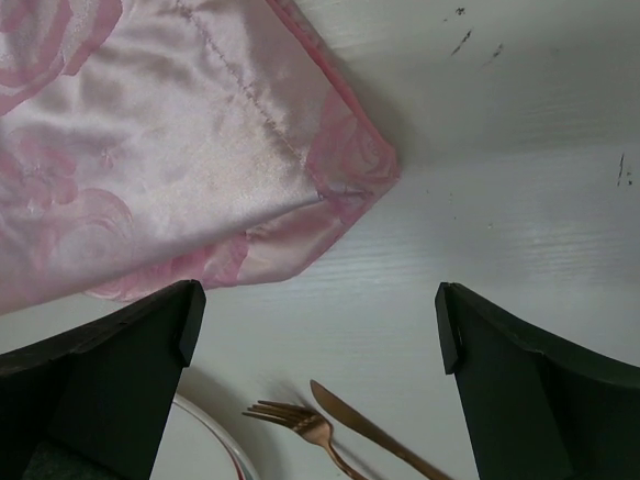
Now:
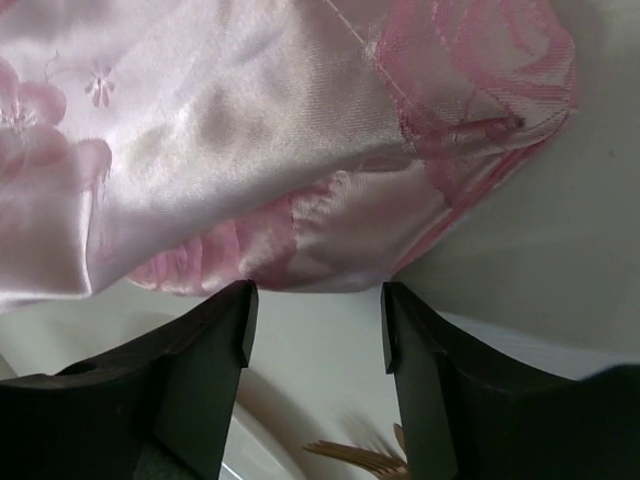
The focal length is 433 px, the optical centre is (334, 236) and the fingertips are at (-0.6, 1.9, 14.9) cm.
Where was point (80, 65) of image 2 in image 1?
[90, 140]
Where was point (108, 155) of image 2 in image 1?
[117, 200]
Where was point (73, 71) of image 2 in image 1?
[84, 144]
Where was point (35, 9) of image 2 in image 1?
[53, 101]
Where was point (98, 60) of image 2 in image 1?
[105, 139]
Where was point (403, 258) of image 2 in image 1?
[314, 255]
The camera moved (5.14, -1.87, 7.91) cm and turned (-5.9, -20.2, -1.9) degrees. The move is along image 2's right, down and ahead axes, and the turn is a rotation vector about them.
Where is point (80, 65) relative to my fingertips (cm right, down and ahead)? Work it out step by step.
Match in image 1: (90, 140)
Lens distortion: small
With the camera's turn undone = (90, 140) rotated by (5.9, 20.2, 1.9) degrees = (264, 101)
Disparity in x = 264 − 80 = 184 px
Pixels from centre = 264 − 334 = -70 px
Depth = (focal length × move right − pixels from centre × move ahead) / disparity = (433 × 5.14 − (-70) × 7.91) / 184 = (2225.62 − (-553.7)) / 184 = 2779.32 / 184 = 15.1 cm
Right of the camera ≈ -9.0 cm
Down from the camera ≈ -6.1 cm
Offset = (right, down, depth) − fingertips = (-9.0, -6.1, 15.1) − (-0.6, 1.9, 14.9) = (-8.4, -8.0, 0.2) cm
Between the fingers? no
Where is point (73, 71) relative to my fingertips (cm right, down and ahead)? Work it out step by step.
Match in image 1: (84, 144)
Lens distortion: small
With the camera's turn undone = (84, 144) rotated by (5.9, 20.2, 1.9) degrees = (259, 105)
Disparity in x = 259 − 73 = 186 px
Pixels from centre = 259 − 334 = -75 px
Depth = (focal length × move right − pixels from centre × move ahead) / disparity = (433 × 5.14 − (-75) × 7.91) / 186 = (2225.62 − (-593.25)) / 186 = 2818.87 / 186 = 15.2 cm
Right of the camera ≈ -9.3 cm
Down from the camera ≈ -5.9 cm
Offset = (right, down, depth) − fingertips = (-9.3, -5.9, 15.2) − (-0.6, 1.9, 14.9) = (-8.7, -7.8, 0.3) cm
Between the fingers? no
